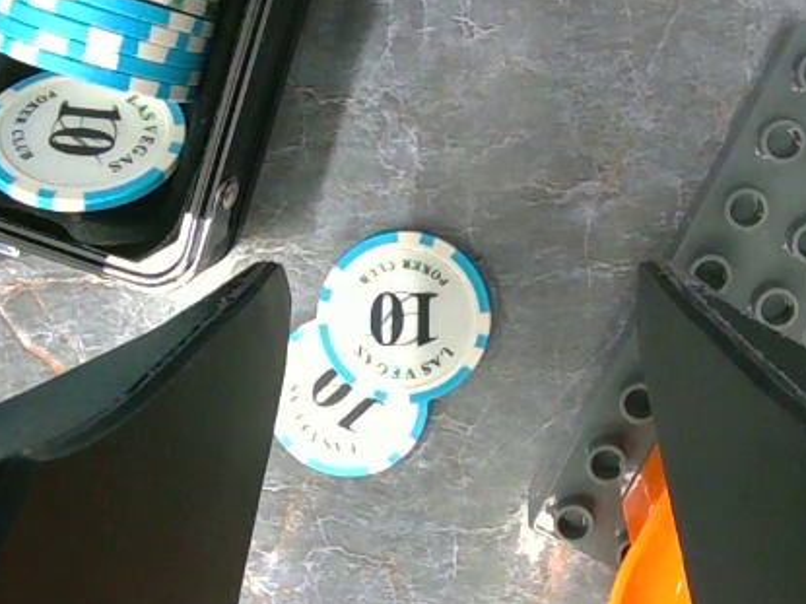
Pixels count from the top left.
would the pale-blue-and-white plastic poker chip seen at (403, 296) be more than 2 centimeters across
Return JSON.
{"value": true}
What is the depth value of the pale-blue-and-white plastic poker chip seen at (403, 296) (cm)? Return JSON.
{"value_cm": 19.3}
